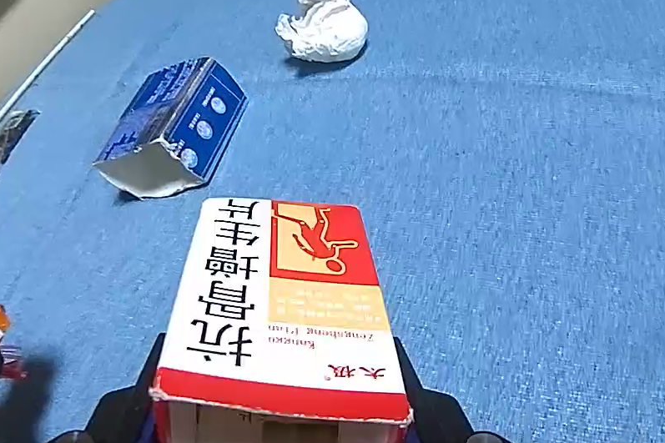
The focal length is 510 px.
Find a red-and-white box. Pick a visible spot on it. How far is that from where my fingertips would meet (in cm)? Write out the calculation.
Where the fingertips would meet: at (276, 352), depth ≈ 12.9 cm
Red-and-white box: at (279, 404), depth ≈ 7.8 cm
Ahead = object depth − fingertip depth = 7.8 − 12.9 = -5.1 cm
Right of the fingertips ≈ 0.0 cm
Down from the fingertips ≈ -0.6 cm
Straight-line distance = √(ahead² + right² + down²) = √((-5.1)² + 0.0² + (-0.6)²) = 5.1 cm
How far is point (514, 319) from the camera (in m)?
0.170
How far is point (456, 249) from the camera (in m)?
0.200
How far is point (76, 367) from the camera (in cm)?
25.5
